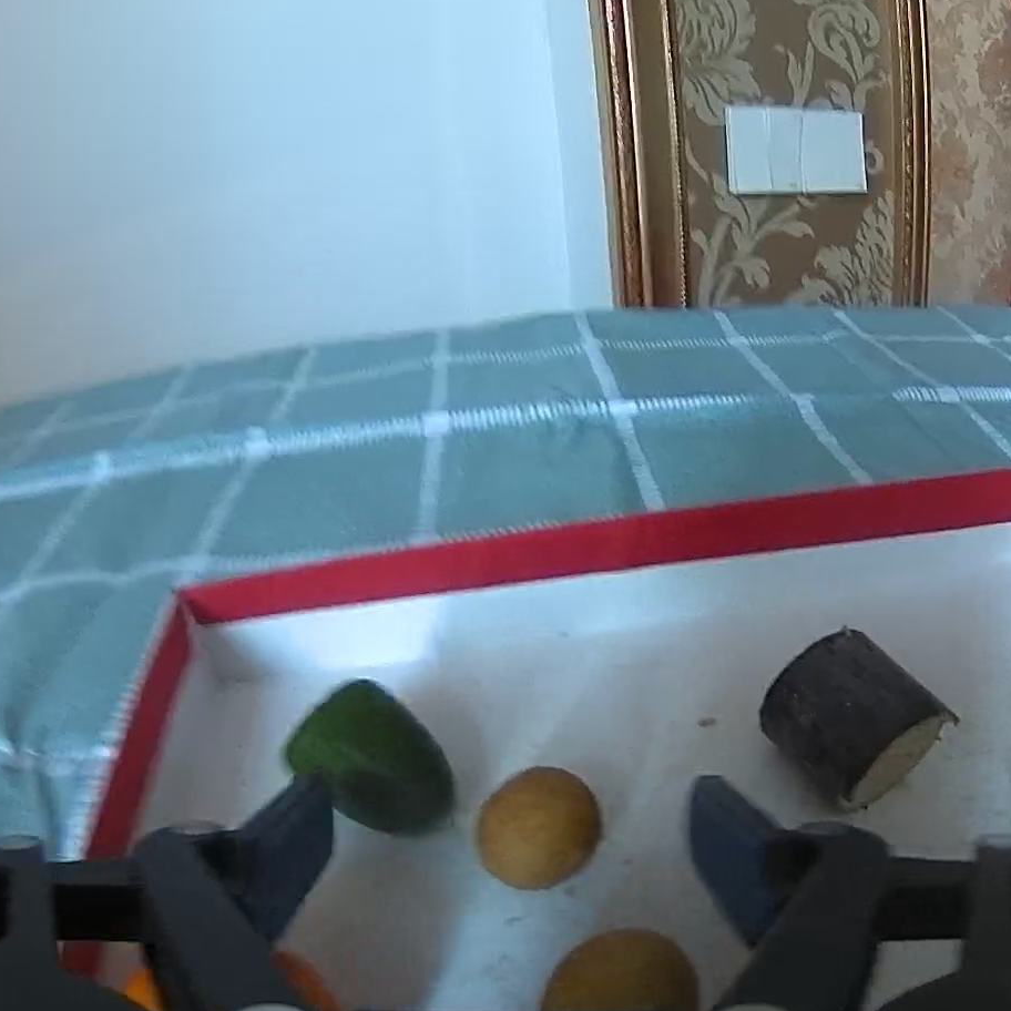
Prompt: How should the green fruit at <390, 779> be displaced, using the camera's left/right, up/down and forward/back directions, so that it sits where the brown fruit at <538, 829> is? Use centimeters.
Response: 3.2 centimeters right; 0.7 centimeters down; 1.5 centimeters back.

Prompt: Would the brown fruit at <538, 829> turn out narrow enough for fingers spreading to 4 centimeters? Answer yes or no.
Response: Yes.

